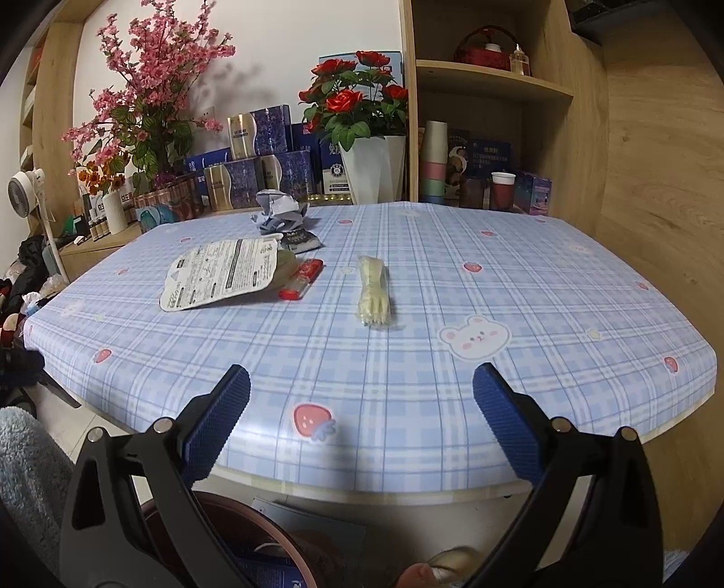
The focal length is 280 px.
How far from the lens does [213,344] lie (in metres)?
0.228

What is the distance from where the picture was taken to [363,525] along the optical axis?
0.430 meters

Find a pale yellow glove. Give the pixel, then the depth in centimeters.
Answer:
[373,292], 26.2 centimeters

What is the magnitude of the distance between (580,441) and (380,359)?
167mm

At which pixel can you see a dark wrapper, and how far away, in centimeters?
(301, 240), 40.6 centimeters

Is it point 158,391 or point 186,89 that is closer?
point 158,391

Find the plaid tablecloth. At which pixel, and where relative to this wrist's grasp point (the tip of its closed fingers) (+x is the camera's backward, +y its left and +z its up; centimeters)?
(407, 362), offset (-7.8, -3.3, -1.9)

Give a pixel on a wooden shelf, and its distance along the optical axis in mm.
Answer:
[489,86], 547 mm

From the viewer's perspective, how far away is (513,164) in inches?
32.06

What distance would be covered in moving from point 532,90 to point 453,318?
0.673 metres

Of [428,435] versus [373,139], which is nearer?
[428,435]

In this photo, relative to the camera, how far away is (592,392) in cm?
15.4

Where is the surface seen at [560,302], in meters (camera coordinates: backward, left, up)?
(-0.264, -0.230, -0.014)

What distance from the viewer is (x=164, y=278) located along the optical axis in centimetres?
35.5

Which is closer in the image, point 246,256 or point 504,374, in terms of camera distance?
point 504,374

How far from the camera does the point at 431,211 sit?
58.3 centimetres

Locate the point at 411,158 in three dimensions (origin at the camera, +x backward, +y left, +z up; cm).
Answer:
(-58.1, -11.0, 30.1)

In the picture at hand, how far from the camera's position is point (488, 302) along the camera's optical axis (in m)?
0.272

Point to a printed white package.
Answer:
(222,274)

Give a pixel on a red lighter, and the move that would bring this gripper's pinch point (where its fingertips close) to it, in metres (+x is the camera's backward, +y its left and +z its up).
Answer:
[301,279], offset (-0.185, 0.071, 0.048)

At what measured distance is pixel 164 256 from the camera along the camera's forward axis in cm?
44.5

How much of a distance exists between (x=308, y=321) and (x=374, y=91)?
683mm

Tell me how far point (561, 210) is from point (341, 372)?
73.9 cm
